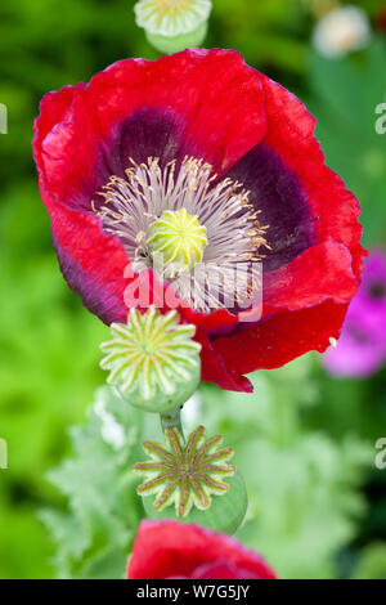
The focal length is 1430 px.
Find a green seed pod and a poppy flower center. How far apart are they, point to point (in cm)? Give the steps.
Green seed pod: pixel (192, 482), depth ≈ 36.4 cm
Poppy flower center: pixel (187, 229), depth ≈ 39.5 cm
Gap across the image ≈ 6.6 cm
Depth gap = 39.5 − 36.4 = 3.1 cm
Distance = √(gap across the image² + depth gap²) = √(6.6² + 3.1²) = 7.3 cm
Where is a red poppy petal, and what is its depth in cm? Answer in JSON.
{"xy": [139, 85], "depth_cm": 40.0}
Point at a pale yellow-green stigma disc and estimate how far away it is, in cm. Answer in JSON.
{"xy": [176, 240], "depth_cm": 39.3}
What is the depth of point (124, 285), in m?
0.36
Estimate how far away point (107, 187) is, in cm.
41.3
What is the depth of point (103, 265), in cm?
36.1
